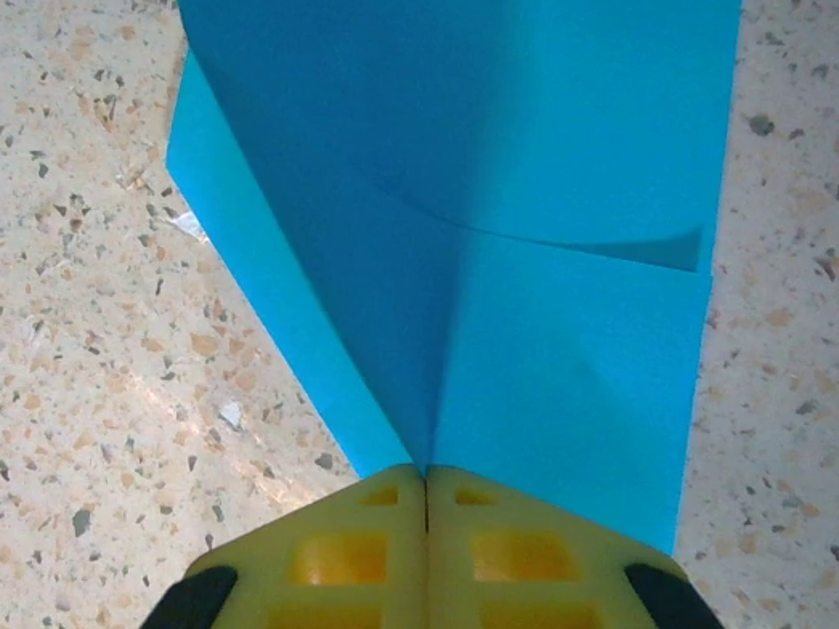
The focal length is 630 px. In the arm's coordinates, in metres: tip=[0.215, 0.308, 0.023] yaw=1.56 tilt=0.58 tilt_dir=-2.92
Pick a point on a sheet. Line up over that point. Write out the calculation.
Sheet: pixel (496, 116)
Where the gripper would land: (440, 480)
Gap right in the picture ≈ 0.011 m
Gap up in the picture ≈ 0.061 m
Picture right, in the arm's axes = (cos(yaw), sin(yaw)) = (cos(1.56), sin(1.56)) = (0.011, 1.000)
Picture up, in the arm's axes = (-sin(yaw), cos(yaw)) = (-1.000, 0.011)
Move = gap right × picture right + gap up × picture up = 0.011 × (0.011, 1.000) + 0.061 × (-1.000, 0.011) = (-0.061, 0.012) m
New position = tip + move = (0.215, 0.308) + (-0.061, 0.012) = (0.154, 0.320) m
Distance to move = √((-0.061)² + 0.012²) = 0.062 m
Already lined up (within 0.02 m)? 0.062 ≥ 0.02, so no
